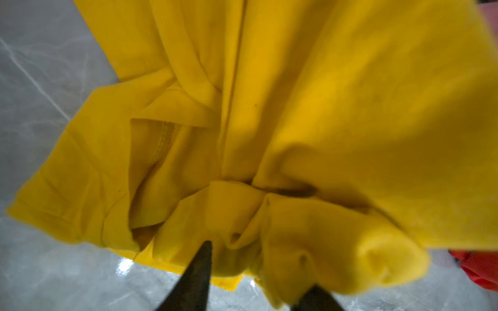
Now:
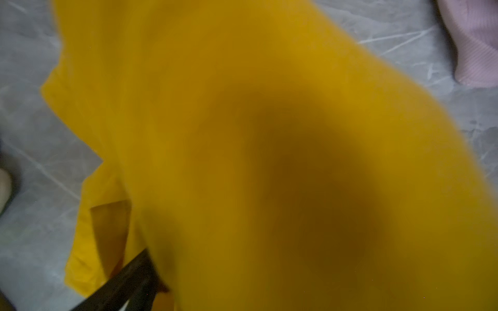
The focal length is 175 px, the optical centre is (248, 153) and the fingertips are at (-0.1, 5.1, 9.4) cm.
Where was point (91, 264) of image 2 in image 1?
[68, 195]
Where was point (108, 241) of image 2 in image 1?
[134, 162]
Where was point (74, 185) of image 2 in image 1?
[59, 93]
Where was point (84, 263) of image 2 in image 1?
[58, 190]
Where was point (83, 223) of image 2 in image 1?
[74, 140]
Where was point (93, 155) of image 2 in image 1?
[107, 67]
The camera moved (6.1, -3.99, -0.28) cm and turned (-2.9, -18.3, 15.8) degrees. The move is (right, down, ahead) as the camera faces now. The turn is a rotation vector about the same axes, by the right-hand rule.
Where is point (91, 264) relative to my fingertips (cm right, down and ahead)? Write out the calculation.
In image 1: (68, 195)
Lens distortion: small
With the camera's turn undone = (68, 195) rotated by (2.9, 18.3, -15.8) degrees = (170, 209)
Disparity in x = 170 - 91 = 79 px
Pixels from centre = 170 - 248 = -78 px
Depth = (focal length * move right - pixels from centre * move ahead) / disparity = (175 * 6.1 - (-78) * (-0.28)) / 79 = (1067.5 - 21.84) / 79 = 1045.66 / 79 = 13.2 cm
Right of the camera ≈ -11.8 cm
Down from the camera ≈ 7.8 cm
From the fingertips = (right, down, depth) - fingertips = (-11.8, 7.8, 13.2) - (-0.1, 5.1, 9.4) = (-11.7, 2.7, 3.8) cm
Between the fingers? no
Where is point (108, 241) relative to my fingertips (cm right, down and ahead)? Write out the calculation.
In image 1: (134, 162)
Lens distortion: small
With the camera's turn undone = (134, 162) rotated by (2.9, 18.3, -15.8) degrees = (206, 172)
Disparity in x = 206 - 108 = 98 px
Pixels from centre = 206 - 248 = -42 px
Depth = (focal length * move right - pixels from centre * move ahead) / disparity = (175 * 6.1 - (-42) * (-0.28)) / 98 = (1067.5 - 11.76) / 98 = 1055.74 / 98 = 10.8 cm
Right of the camera ≈ -8.7 cm
Down from the camera ≈ 5.1 cm
From the fingertips = (right, down, depth) - fingertips = (-8.7, 5.1, 10.8) - (-0.1, 5.1, 9.4) = (-8.6, 0.0, 1.4) cm
Between the fingers? no
